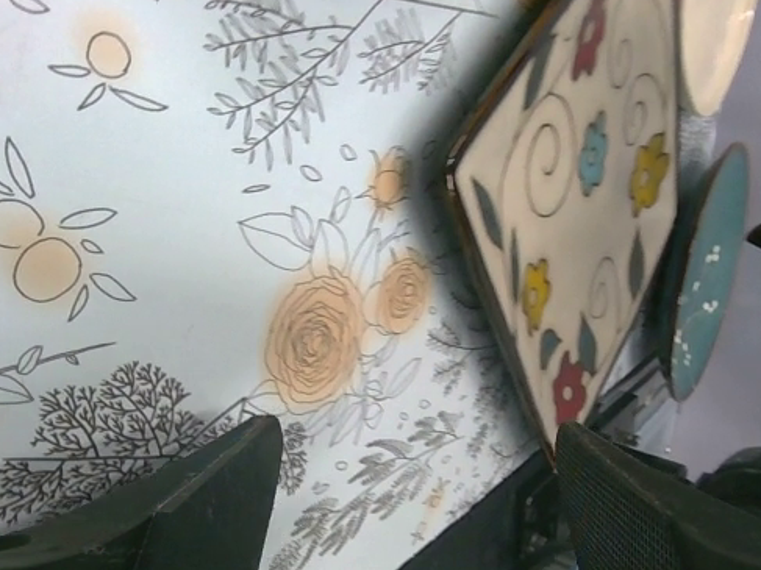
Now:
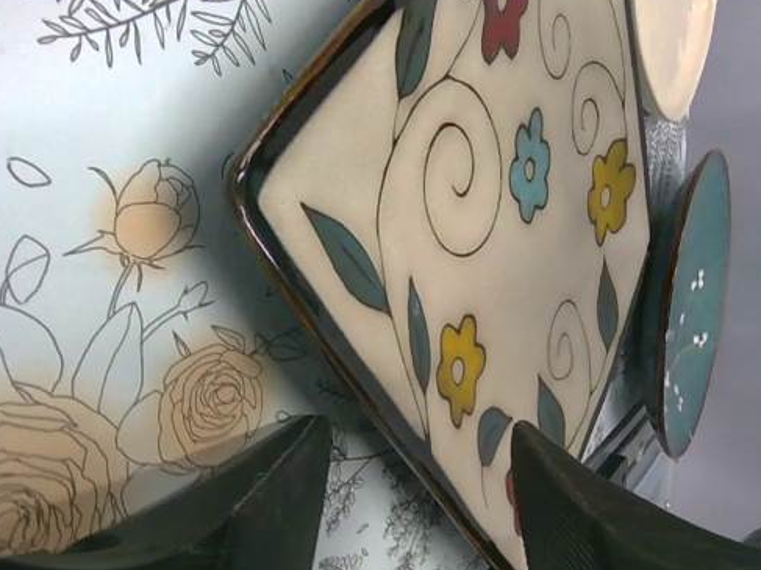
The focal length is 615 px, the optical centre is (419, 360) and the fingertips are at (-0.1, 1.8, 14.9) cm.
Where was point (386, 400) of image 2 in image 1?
[498, 307]
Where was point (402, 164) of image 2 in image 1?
[518, 153]
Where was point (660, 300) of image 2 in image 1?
[678, 268]
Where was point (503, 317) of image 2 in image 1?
[564, 264]
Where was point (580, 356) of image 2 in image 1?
[612, 303]
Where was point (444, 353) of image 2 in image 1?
[526, 283]
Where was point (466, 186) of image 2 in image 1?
[551, 168]
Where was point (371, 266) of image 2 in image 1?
[497, 218]
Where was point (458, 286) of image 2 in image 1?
[539, 237]
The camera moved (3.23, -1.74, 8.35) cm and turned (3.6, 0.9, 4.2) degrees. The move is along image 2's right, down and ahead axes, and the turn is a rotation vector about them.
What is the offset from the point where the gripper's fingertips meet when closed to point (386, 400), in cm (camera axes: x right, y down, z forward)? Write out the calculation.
In image 1: (498, 307)
Lens distortion: small
Without the rotation = (498, 307) rotated by (-3.6, -0.9, -4.2) degrees = (485, 341)
Shift in x = 485 - 386 = 99 px
Pixels from centre = 485 - 419 = 66 px
Depth = (focal length × move right - pixels from centre × move ahead) / shift = (615 × 3.23 - 66 × 8.35) / 99 = (1986.45 - 551.1) / 99 = 1435.35 / 99 = 14.5 cm
Right of the camera = (x - centre x) × depth / focal length = (386 - 419) × 14.5 / 615 = -0.8 cm
Down from the camera = (y - centre y) × depth / focal length = (400 - 360) × 14.5 / 615 = 0.9 cm
From the fingertips = (right, down, depth) - fingertips = (-0.8, 0.9, 14.5) - (-0.1, 1.8, 14.9) = (-0.7, -0.9, -0.4) cm
Is that point where the fingertips would close? yes
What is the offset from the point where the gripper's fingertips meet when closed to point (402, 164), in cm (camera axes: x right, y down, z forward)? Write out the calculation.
In image 1: (518, 153)
Lens distortion: small
Without the rotation = (518, 153) rotated by (-3.6, -0.9, -4.2) degrees = (493, 189)
Shift in x = 493 - 402 = 91 px
Pixels from centre = 493 - 419 = 74 px
Depth = (focal length × move right - pixels from centre × move ahead) / shift = (615 × 3.23 - 74 × 8.35) / 91 = (1986.45 - 617.9) / 91 = 1368.55 / 91 = 15.0 cm
Right of the camera = (x - centre x) × depth / focal length = (402 - 419) × 15.0 / 615 = -0.4 cm
Down from the camera = (y - centre y) × depth / focal length = (164 - 360) × 15.0 / 615 = -4.8 cm
From the fingertips = (right, down, depth) - fingertips = (-0.4, -4.8, 15.0) - (-0.1, 1.8, 14.9) = (-0.3, -6.6, 0.1) cm
Is that point where the fingertips would close? no
